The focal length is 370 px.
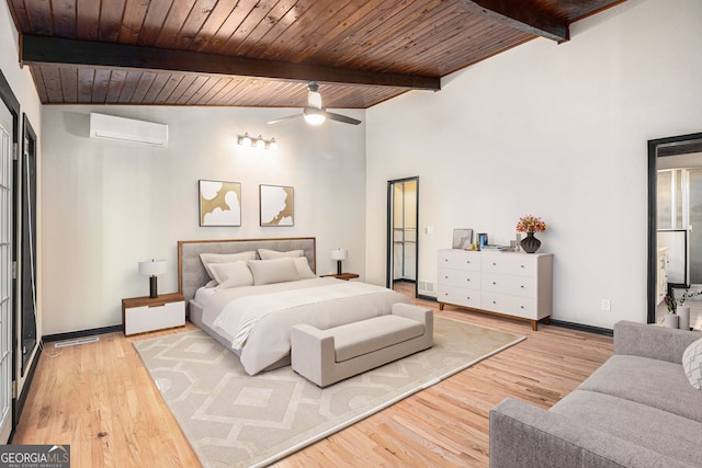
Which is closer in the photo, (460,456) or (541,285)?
(460,456)

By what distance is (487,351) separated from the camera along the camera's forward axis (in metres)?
3.72

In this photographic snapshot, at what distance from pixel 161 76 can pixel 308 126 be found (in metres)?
2.86

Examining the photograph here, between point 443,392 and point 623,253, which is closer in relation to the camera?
point 443,392

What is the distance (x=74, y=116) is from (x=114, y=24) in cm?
201

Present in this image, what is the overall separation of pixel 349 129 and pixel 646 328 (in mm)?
5501

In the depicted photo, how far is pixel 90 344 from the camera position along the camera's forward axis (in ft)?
13.1

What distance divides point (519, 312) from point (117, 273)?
16.2 feet

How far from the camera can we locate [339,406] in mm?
2615

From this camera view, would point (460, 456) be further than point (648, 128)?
No

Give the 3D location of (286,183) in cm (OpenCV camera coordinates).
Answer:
(-104, -82, 600)

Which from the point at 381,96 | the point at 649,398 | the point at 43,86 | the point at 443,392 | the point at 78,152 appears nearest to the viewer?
the point at 649,398

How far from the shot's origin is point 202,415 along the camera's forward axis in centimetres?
249

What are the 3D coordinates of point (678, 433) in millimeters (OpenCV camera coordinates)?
(1274, 777, 1446)

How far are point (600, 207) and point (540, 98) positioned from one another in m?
1.56

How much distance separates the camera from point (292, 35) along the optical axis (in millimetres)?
3326

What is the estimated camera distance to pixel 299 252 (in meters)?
5.82

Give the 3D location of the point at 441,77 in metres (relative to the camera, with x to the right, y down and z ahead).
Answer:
(1.41, -2.45, 5.79)

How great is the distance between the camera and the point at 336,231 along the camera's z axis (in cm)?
666

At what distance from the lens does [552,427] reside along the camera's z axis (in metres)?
1.27

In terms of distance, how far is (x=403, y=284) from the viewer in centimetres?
798

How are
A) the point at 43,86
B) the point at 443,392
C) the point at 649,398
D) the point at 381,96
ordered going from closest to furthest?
the point at 649,398 < the point at 443,392 < the point at 43,86 < the point at 381,96

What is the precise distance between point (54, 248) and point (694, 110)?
22.3 ft
